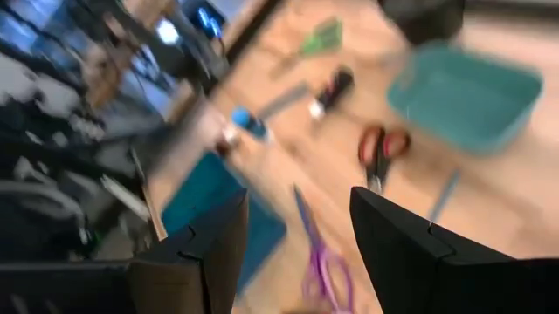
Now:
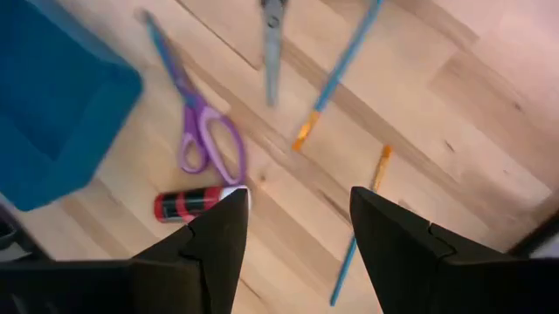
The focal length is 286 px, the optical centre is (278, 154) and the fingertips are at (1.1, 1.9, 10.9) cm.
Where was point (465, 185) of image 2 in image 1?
out of view
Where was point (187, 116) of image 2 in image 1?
[312, 254]
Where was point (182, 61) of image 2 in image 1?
[313, 215]
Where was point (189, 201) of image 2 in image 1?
out of view
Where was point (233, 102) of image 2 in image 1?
[346, 249]
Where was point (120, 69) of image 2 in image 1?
[275, 220]
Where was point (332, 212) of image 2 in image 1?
out of view
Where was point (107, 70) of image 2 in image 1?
[268, 221]
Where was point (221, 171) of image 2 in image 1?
[333, 301]
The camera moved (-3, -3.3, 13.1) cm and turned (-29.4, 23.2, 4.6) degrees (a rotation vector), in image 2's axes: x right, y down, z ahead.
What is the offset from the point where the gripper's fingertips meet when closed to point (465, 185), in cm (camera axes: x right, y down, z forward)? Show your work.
Match in image 1: out of view, so can't triangulate
Estimated depth ≈ 25.0 cm
Right of the camera ≈ 16.6 cm
Down from the camera ≈ 2.7 cm
Offset = (right, down, depth) − fingertips = (16.6, 2.7, 25.0) − (1.1, 1.9, 10.9) = (15.5, 0.8, 14.1) cm
Between the fingers? no
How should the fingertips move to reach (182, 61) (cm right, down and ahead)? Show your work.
Match in image 1: (313, 215)
Lens distortion: small
Corrected for the turn = (313, 215) rotated by (29.4, -23.2, -4.6) degrees = (190, 64)
Disparity in x = 190 − 182 = 8 px, too small to triangulate
Estimated depth ≈ 30.0 cm
Right of the camera = (x − centre x) × depth / focal length = (182 − 278) × 30.0 / 286 = -10.1 cm
Down from the camera = (y − centre y) × depth / focal length = (61 − 154) × 30.0 / 286 = -9.8 cm
Offset = (right, down, depth) − fingertips = (-10.1, -9.8, 30.0) − (1.1, 1.9, 10.9) = (-11.2, -11.7, 19.1) cm
Between the fingers? no
